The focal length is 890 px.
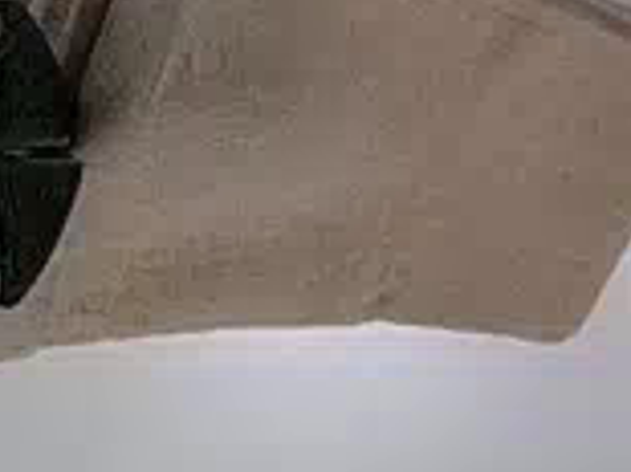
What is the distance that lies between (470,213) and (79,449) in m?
0.20

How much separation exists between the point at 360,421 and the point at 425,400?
0.04 meters

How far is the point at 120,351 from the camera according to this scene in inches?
15.43

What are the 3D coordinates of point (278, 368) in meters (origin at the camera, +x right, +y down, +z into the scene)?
(-0.017, 0.063, 0.440)

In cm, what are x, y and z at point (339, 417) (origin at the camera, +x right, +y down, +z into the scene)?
(1.4, 9.5, 48.2)

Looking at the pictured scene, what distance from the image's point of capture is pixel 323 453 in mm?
493

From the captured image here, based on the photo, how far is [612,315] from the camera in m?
0.54

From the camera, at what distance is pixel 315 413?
47.0cm

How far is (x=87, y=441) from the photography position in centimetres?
41.4

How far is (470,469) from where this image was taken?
56.9cm

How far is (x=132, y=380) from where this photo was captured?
0.40 m

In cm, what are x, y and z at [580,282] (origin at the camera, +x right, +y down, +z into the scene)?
(13.5, 2.4, 44.6)

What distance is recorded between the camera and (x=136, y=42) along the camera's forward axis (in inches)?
10.37

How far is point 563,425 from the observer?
585mm
